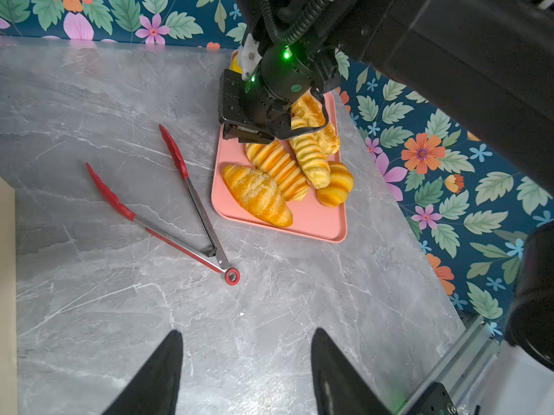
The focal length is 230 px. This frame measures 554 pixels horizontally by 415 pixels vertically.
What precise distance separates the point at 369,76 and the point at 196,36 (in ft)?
1.448

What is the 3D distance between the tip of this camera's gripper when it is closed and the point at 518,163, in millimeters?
164

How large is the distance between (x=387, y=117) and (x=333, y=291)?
45.0 cm

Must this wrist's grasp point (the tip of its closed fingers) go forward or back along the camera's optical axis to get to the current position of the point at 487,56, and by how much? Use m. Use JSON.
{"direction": "forward", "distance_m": 0.038}

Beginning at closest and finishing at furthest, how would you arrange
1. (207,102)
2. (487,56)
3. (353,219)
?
(487,56), (207,102), (353,219)

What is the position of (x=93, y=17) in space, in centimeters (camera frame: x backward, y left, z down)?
(-36.1, 31.2, -30.4)

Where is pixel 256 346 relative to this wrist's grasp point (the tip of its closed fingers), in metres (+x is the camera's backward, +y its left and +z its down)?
(-0.232, 0.018, 0.133)

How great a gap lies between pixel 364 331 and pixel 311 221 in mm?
197

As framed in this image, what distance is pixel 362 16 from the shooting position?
0.502 feet

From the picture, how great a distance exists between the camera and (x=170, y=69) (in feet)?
1.387

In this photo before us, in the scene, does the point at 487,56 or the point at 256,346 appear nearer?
the point at 487,56

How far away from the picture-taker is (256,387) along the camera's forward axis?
12.07 inches

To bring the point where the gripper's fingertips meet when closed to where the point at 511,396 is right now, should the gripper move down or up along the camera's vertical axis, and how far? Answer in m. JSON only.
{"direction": "down", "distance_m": 0.071}

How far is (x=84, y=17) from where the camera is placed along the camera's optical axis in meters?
0.355

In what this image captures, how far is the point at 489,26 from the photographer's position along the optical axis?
12.6 cm

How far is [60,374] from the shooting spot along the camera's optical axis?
0.219 meters

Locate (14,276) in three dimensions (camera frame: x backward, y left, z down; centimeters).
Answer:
(-22.5, 29.5, 7.3)

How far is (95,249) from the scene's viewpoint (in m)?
0.271

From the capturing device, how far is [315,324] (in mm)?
378

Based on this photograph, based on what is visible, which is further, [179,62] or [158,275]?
[179,62]

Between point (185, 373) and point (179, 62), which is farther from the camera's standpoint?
point (179, 62)

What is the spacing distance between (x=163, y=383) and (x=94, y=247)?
0.289 meters

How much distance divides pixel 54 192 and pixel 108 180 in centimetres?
6.4

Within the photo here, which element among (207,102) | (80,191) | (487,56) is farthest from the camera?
(207,102)

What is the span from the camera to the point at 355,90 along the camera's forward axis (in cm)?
67.8

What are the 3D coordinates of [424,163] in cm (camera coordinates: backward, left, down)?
(-59.4, -34.3, -9.7)

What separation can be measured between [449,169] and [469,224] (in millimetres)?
120
